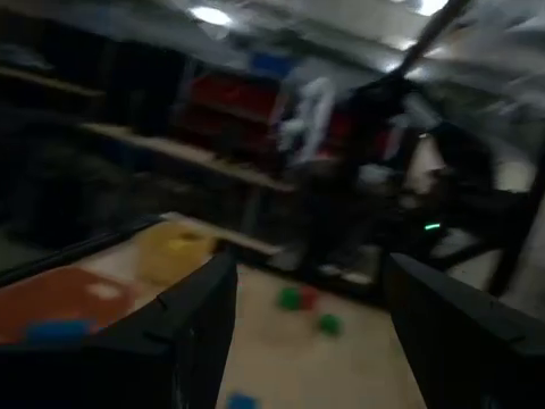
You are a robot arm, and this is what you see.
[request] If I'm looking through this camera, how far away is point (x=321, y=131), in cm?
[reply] 293.3
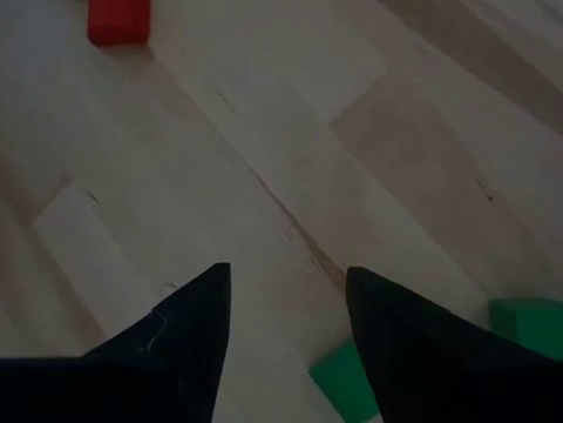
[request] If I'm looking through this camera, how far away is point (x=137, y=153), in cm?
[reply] 23.1
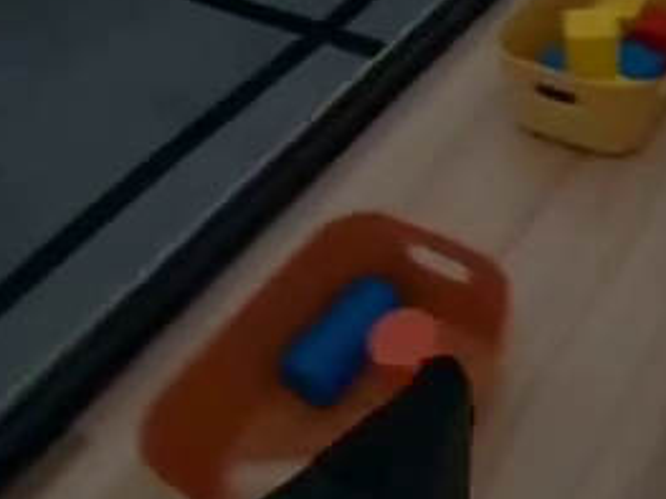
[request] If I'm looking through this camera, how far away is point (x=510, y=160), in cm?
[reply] 48.8
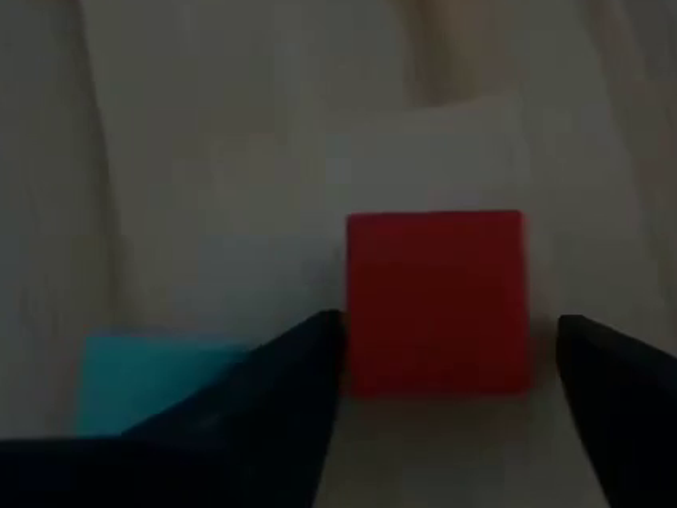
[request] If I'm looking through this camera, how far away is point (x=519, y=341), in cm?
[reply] 8.1
